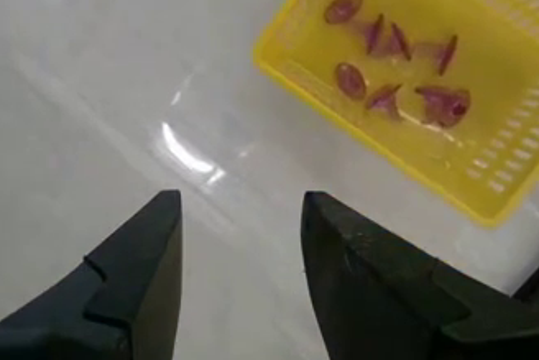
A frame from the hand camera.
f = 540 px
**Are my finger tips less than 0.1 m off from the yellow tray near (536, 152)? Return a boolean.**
False

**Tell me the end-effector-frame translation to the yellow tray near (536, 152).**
0.157 m to the right, 0.046 m down, 0.153 m forward

